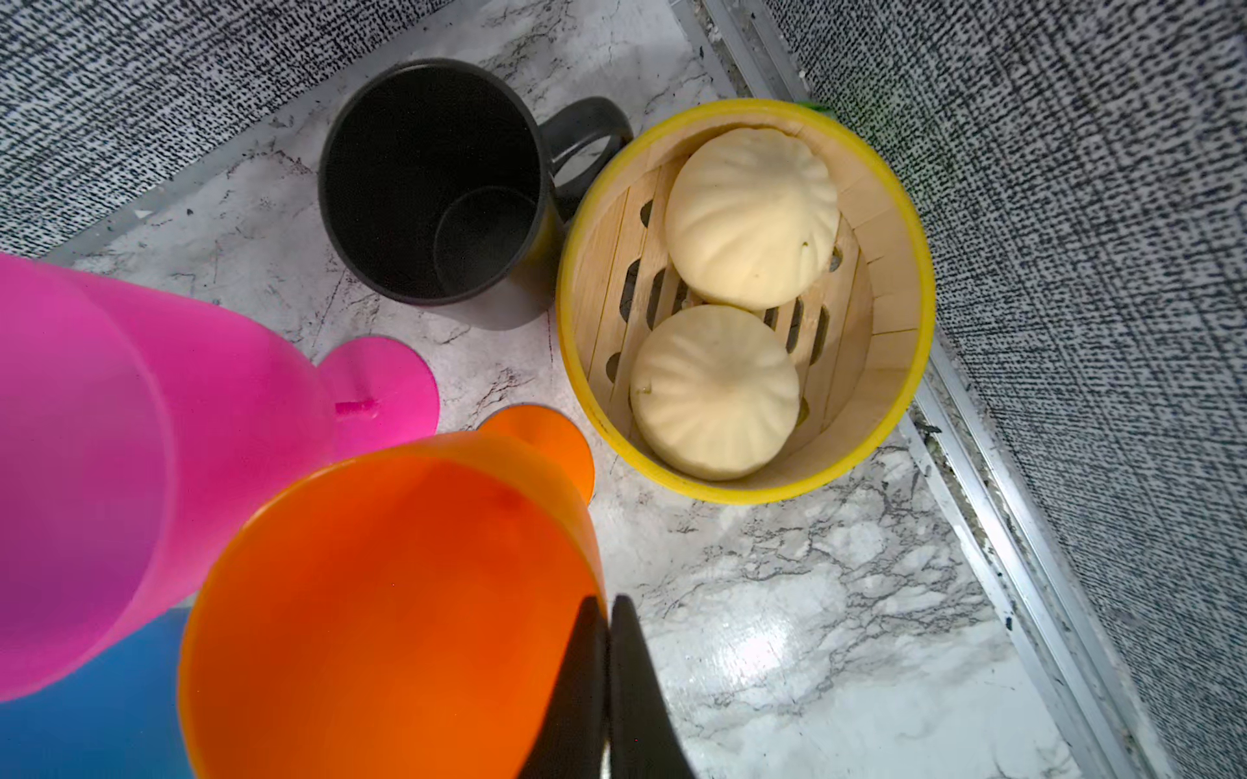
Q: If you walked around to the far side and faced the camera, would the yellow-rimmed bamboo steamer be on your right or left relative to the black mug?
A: left
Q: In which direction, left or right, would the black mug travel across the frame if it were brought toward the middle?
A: right
